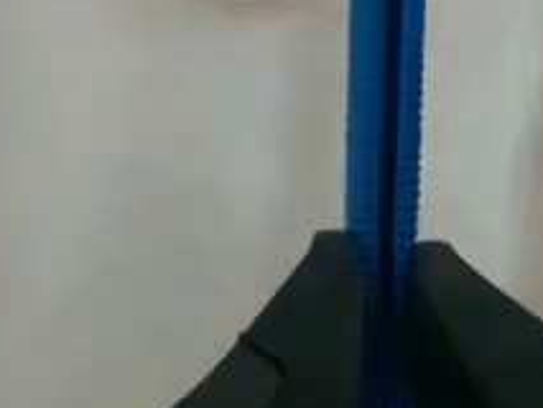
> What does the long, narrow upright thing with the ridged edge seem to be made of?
It seems to be made of plastic.
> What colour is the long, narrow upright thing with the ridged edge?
It is blue.
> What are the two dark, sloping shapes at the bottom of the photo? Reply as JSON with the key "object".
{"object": "gripper fingers"}
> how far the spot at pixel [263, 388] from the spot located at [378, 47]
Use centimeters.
4.8
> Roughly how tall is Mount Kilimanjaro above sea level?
About 5,895 metres
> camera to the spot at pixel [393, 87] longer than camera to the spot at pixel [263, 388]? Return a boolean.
True
